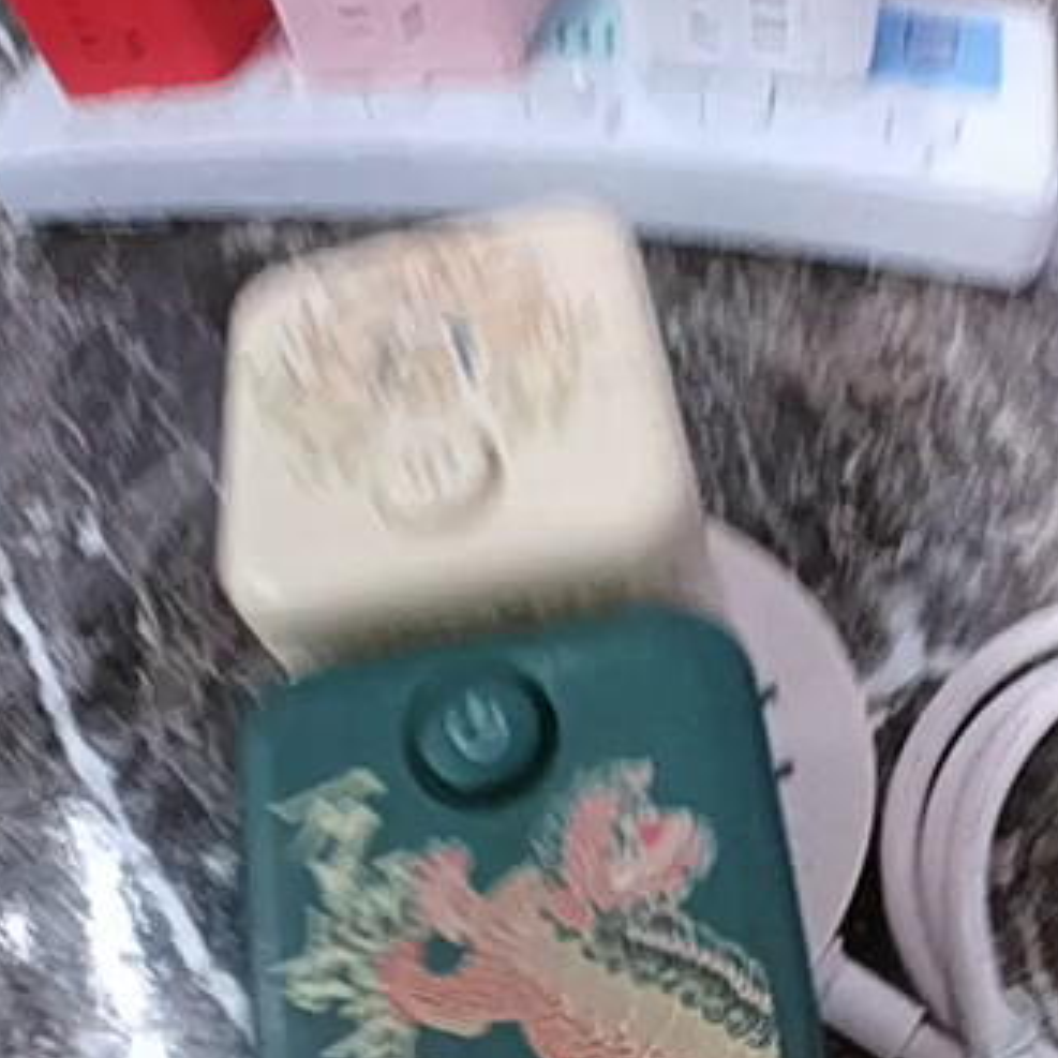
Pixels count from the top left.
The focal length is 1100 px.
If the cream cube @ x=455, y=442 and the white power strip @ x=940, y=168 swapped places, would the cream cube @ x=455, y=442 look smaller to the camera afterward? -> yes
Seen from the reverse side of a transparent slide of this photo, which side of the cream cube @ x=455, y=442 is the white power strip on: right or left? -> left
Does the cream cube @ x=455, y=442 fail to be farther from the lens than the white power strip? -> yes
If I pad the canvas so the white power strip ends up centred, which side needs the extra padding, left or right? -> right
